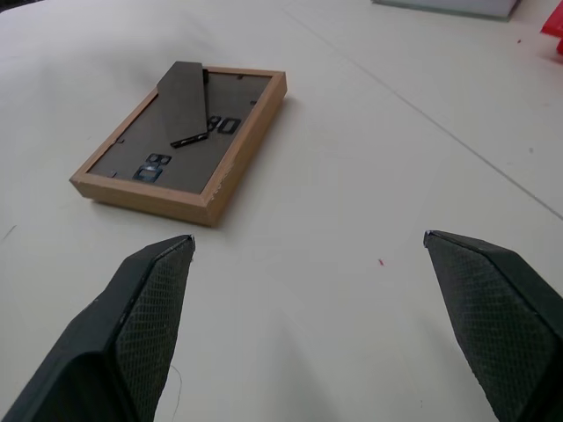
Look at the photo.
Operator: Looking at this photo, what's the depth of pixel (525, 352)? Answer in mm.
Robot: Around 62mm
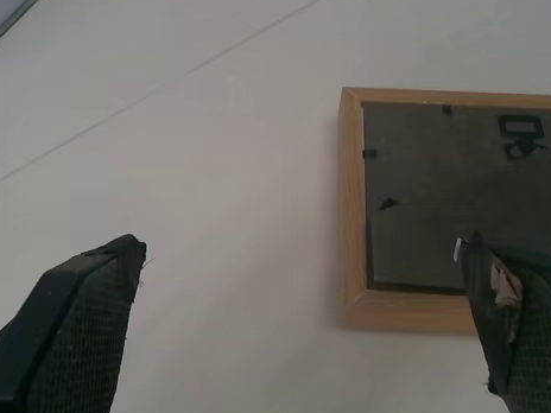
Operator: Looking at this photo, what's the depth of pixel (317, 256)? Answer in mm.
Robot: Around 199mm
